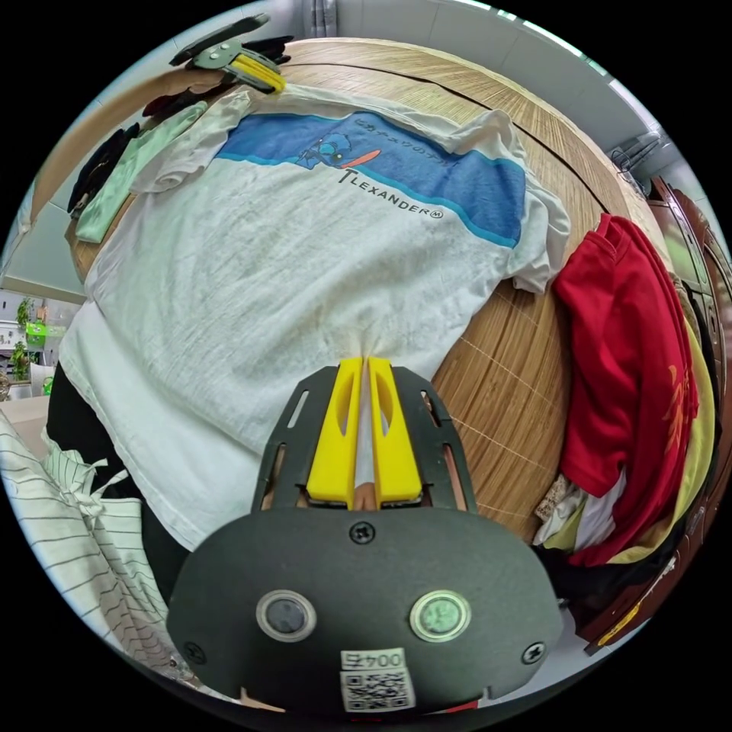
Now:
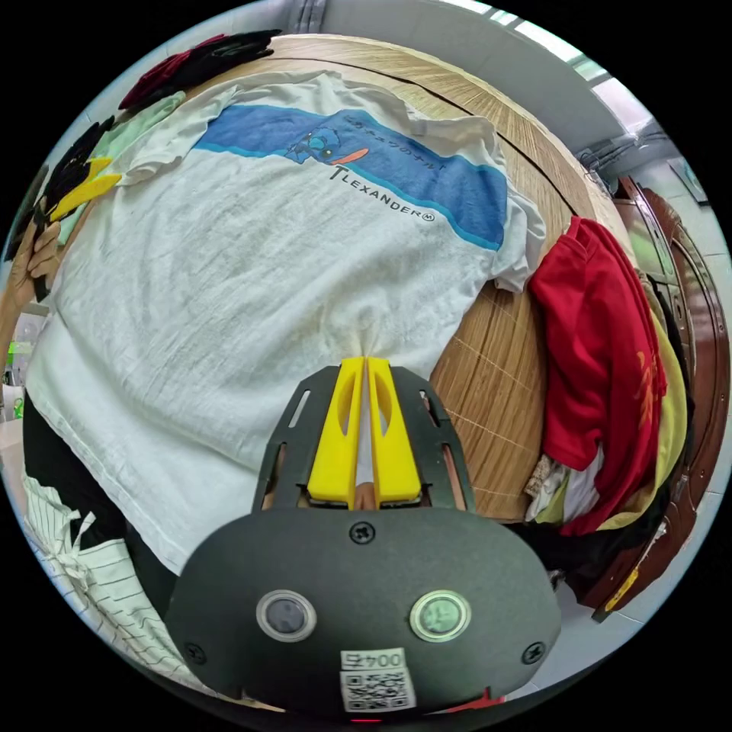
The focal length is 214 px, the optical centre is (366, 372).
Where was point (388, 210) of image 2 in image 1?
[396, 209]
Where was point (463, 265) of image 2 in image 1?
[475, 263]
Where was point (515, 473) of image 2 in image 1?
[525, 491]
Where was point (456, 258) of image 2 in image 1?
[468, 256]
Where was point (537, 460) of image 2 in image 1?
[553, 480]
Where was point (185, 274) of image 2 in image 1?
[204, 274]
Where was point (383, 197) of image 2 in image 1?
[392, 197]
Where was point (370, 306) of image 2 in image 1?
[371, 306]
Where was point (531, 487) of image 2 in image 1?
[542, 510]
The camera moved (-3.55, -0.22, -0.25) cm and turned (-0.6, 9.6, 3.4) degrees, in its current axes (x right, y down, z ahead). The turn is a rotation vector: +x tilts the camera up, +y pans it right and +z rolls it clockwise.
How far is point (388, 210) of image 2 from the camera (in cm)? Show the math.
In image 1: (396, 209)
Lens distortion: too large to triangulate
Depth by eye ≈ 19.7 cm
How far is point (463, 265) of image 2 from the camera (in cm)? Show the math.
In image 1: (475, 263)
Lens distortion: too large to triangulate
Depth by eye ≈ 20.8 cm
